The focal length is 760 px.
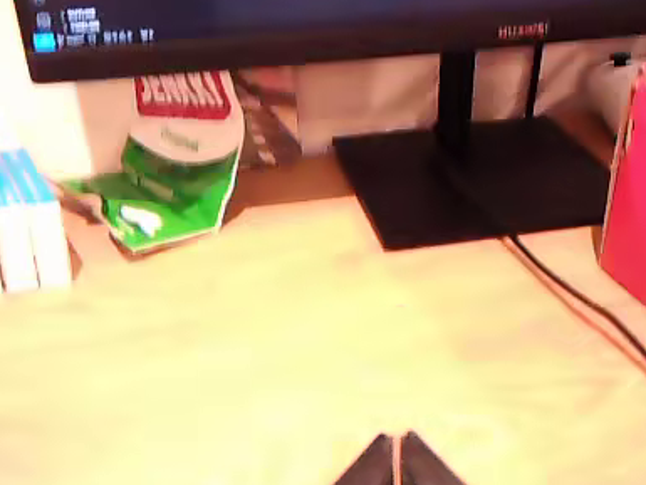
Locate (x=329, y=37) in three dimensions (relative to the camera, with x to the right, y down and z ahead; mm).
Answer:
(4, -114, 434)

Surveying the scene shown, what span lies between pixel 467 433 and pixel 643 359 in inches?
4.11

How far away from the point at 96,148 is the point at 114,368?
9.29 inches

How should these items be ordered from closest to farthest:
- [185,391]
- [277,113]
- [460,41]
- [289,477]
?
[289,477] < [185,391] < [460,41] < [277,113]

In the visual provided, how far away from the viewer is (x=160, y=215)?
0.493 m

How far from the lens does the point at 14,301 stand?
1.422 feet

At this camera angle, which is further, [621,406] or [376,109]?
[376,109]

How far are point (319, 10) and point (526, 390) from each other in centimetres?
23.2

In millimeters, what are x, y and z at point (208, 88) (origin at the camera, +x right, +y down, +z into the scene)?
(-70, -95, 486)

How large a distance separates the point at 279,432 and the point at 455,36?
253 mm

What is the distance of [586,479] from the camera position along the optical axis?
293mm

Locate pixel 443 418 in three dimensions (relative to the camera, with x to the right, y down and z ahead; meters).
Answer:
(0.053, 0.078, 0.329)

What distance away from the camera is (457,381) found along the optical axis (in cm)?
35.1

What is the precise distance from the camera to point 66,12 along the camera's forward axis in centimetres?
40.6

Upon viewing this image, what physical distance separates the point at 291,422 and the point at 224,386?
0.042 metres

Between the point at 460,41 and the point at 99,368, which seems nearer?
the point at 99,368

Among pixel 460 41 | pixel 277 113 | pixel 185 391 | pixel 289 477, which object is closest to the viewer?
pixel 289 477

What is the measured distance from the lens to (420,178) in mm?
537

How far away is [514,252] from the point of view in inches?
17.95

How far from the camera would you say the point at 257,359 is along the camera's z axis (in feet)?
1.227

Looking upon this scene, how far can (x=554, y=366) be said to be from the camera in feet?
1.173

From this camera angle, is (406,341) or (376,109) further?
(376,109)

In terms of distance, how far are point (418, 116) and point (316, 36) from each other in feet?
0.672
